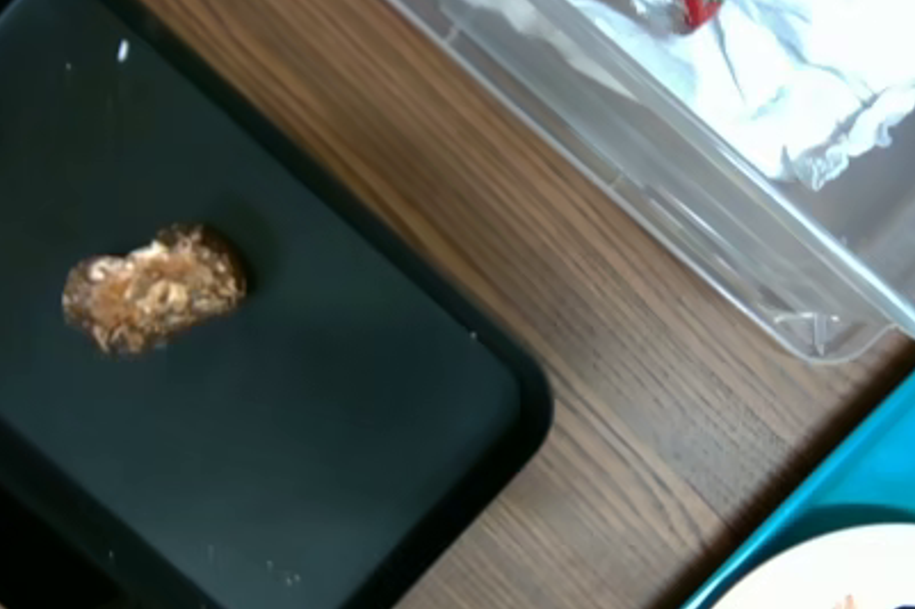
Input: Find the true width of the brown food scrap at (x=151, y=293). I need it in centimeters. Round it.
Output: About 3 cm across.
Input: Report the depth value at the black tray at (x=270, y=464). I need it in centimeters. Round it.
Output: Estimated at 30 cm.
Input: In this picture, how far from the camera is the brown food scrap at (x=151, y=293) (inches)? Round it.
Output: Roughly 11 in from the viewpoint.
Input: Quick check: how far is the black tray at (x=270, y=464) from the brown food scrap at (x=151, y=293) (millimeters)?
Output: They're about 79 mm apart.
